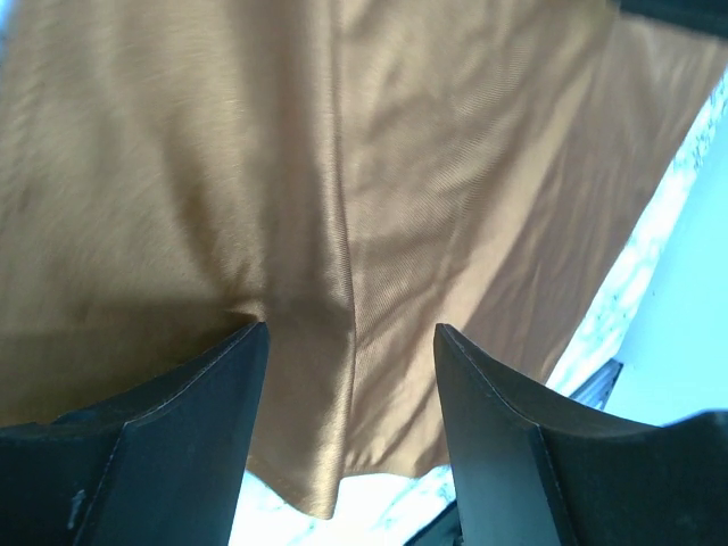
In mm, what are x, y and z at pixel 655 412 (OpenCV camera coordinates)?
(433, 201, 661)

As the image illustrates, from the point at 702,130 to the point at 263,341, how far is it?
0.538 meters

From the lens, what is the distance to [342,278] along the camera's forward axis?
0.163 metres

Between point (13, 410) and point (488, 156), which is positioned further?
point (488, 156)

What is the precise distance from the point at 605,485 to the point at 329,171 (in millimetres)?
116

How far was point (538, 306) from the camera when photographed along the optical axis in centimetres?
33.6

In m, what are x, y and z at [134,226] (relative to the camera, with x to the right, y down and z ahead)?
(-0.057, -0.013, 0.110)

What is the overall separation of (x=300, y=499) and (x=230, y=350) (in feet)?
0.374

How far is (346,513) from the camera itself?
0.257 m

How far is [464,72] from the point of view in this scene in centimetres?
17.1

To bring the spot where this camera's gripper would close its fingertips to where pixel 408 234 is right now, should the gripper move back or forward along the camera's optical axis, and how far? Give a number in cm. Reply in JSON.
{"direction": "forward", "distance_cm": 3.9}

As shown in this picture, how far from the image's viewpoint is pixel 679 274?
0.590m

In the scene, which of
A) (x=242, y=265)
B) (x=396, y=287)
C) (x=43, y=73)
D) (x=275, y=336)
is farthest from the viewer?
(x=396, y=287)

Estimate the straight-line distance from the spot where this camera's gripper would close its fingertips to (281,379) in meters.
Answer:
0.038

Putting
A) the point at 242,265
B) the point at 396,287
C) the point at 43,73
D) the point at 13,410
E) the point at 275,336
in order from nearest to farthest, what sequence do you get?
the point at 43,73 < the point at 13,410 < the point at 242,265 < the point at 275,336 < the point at 396,287

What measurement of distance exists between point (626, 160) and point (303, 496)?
1.081 ft

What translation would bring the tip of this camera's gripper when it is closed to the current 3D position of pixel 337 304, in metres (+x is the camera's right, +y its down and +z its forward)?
(-0.005, -0.009, 0.018)

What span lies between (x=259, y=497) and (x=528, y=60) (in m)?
0.226

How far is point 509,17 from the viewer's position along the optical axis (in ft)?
0.577

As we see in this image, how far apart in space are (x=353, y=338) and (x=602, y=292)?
36.7 cm

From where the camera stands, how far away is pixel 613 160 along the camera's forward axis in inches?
12.67

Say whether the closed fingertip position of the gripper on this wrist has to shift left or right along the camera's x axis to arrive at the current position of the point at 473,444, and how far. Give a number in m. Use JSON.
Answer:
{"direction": "right", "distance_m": 0.029}

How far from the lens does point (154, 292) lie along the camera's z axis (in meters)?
0.121

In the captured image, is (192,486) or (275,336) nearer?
(192,486)

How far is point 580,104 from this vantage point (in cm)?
24.9

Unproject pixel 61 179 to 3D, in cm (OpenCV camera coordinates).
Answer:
(-6.6, -2.1, 9.5)

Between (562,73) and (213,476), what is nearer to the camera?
(213,476)
